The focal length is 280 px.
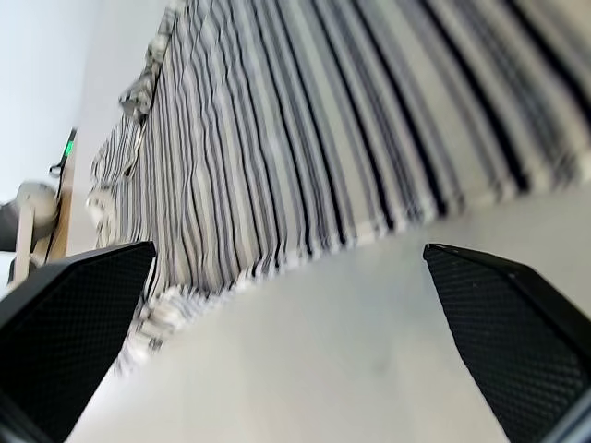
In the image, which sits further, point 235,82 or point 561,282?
point 235,82

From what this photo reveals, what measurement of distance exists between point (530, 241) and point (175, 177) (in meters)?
0.26

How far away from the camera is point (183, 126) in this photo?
0.882ft

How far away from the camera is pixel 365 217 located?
12.9 centimetres

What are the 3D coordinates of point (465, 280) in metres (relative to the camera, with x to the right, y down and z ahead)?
(0.046, 0.012, 0.075)

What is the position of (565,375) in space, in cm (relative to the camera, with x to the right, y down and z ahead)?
(4.6, 2.4, 4.7)

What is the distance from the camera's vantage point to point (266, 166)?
0.581 feet

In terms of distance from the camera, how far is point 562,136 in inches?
3.54

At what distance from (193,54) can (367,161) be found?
0.24 meters

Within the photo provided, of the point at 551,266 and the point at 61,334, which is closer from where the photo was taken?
the point at 61,334

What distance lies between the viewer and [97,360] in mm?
69

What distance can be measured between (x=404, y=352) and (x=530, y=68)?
0.11 metres

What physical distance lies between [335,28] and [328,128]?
5.8cm

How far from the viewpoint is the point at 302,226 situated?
5.93 inches

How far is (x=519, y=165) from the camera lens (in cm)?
9.7

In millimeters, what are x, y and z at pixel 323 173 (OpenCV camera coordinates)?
(14, -33, 146)

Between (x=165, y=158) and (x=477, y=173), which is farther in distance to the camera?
(x=165, y=158)

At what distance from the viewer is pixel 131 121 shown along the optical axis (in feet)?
1.20

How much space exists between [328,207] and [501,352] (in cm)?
9.3

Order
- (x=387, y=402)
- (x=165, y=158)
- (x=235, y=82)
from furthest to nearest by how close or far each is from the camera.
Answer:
(x=165, y=158) > (x=235, y=82) > (x=387, y=402)

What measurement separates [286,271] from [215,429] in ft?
0.37

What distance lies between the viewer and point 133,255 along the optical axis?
0.278 feet

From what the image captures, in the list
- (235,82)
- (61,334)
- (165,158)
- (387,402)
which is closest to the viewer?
(61,334)
